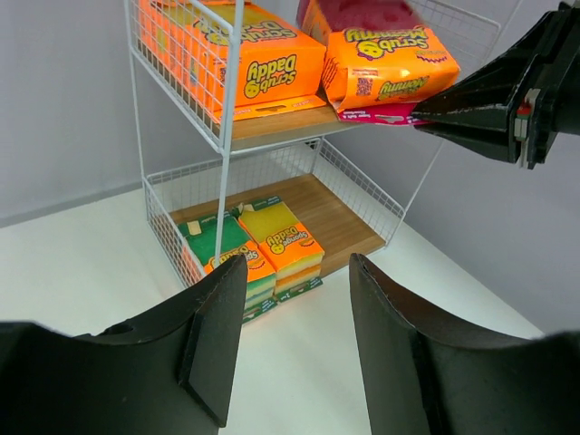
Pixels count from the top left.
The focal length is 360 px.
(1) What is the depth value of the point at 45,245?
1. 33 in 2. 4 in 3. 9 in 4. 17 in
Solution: 4
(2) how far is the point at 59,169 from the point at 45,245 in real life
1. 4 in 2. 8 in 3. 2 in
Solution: 1
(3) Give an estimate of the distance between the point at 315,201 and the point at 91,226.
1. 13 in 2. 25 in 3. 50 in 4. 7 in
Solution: 1
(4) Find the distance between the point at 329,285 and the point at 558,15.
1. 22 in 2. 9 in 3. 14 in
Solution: 3
